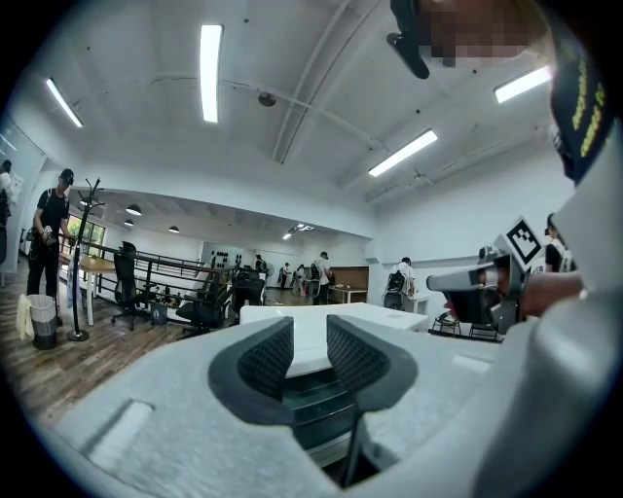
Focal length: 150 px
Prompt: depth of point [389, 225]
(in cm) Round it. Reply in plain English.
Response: Along the camera's viewing axis, point [389, 225] is 344 cm out.

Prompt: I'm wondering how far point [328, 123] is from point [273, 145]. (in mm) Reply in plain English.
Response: The Euclidean distance from point [273, 145] to point [328, 123] measures 1251 mm.

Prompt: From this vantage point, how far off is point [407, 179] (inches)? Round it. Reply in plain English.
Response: Point [407, 179] appears at a camera distance of 104 in.

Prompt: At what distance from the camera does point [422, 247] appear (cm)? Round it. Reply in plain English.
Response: Point [422, 247] appears at a camera distance of 262 cm.

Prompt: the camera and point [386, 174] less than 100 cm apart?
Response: no

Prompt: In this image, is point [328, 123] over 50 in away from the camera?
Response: yes

